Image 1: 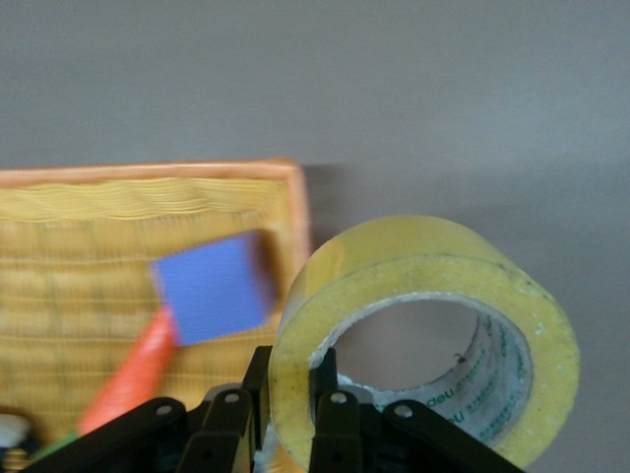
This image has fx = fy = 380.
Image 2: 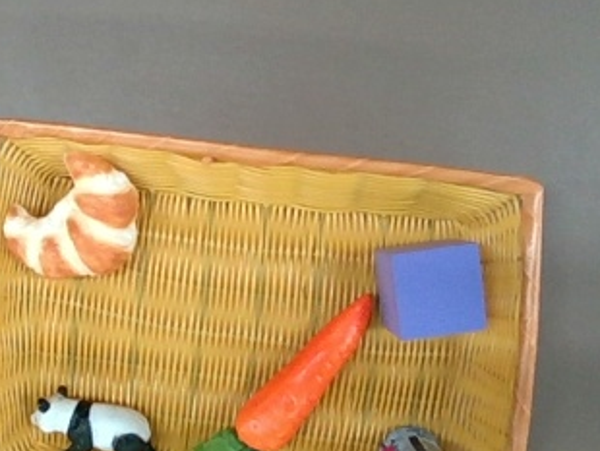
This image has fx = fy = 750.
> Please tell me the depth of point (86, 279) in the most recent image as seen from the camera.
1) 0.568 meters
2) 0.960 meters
1)
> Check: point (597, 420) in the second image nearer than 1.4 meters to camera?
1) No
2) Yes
2)
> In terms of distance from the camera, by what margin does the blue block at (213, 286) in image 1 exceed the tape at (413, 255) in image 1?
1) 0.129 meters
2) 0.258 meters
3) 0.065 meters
1)
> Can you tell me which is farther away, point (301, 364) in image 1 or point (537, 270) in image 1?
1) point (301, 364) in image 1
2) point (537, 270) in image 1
2)
